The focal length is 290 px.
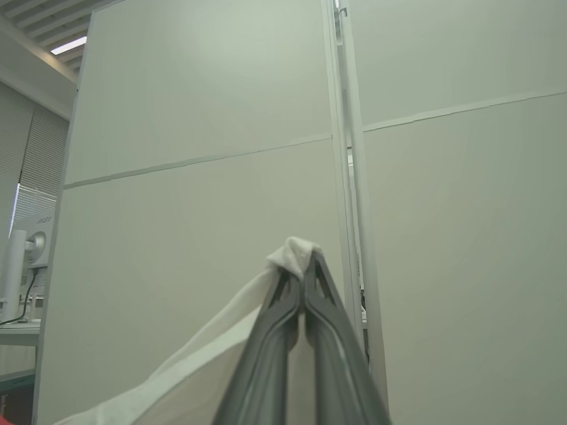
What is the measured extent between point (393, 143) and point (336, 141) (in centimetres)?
14.5

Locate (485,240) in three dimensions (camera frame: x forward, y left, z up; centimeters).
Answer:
(59.2, -43.3, -5.9)

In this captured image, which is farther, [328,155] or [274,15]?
[274,15]

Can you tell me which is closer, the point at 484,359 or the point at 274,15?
the point at 484,359

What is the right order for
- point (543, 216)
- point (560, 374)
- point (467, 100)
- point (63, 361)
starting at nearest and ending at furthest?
point (560, 374) < point (543, 216) < point (467, 100) < point (63, 361)

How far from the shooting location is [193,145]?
946mm

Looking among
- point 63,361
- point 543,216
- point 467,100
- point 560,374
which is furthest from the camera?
point 63,361

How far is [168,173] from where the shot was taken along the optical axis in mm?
968

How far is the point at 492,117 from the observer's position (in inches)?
26.09

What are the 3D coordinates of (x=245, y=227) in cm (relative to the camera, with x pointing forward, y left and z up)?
(81.0, 10.8, -4.2)

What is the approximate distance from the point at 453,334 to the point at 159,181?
93.1 cm

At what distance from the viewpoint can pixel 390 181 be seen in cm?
71.1

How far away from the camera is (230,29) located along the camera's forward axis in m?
1.025

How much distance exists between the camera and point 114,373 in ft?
2.636

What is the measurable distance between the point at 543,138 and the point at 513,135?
58 mm

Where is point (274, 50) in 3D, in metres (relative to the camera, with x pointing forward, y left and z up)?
(0.931, 0.029, 0.498)

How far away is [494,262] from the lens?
57.4 centimetres

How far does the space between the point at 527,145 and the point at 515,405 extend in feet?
1.775

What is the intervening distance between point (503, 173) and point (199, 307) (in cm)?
81.2

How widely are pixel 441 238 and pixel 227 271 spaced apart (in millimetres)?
540

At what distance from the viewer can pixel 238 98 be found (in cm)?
92.9

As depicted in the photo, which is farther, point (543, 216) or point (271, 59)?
point (271, 59)

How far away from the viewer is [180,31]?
111.9 cm
